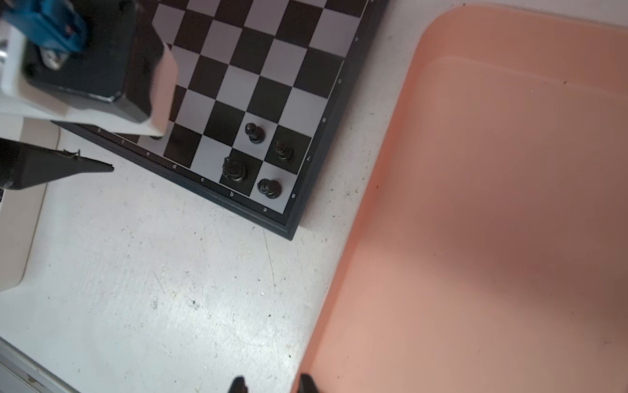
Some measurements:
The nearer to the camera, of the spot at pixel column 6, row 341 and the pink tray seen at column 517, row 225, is the pink tray seen at column 517, row 225.
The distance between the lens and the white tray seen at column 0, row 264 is 247 mm.
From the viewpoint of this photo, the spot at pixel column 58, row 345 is 262 mm away.
